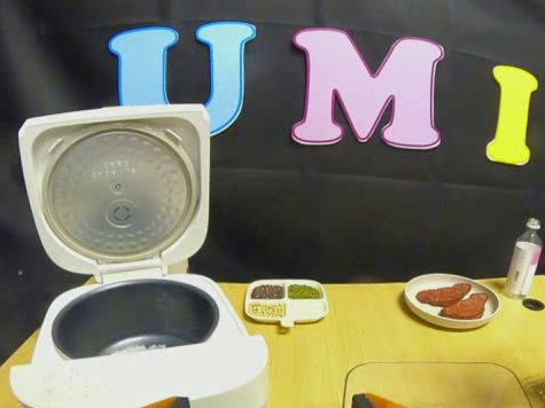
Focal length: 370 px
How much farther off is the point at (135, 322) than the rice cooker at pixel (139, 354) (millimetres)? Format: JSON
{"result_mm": 210}
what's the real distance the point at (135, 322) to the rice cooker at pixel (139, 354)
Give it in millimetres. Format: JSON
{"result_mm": 233}
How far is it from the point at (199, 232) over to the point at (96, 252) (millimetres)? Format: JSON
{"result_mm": 148}
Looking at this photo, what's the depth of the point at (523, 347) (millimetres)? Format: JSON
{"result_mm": 485}
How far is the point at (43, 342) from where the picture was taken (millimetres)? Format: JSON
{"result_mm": 326}
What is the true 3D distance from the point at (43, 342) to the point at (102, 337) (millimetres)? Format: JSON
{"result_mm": 112}
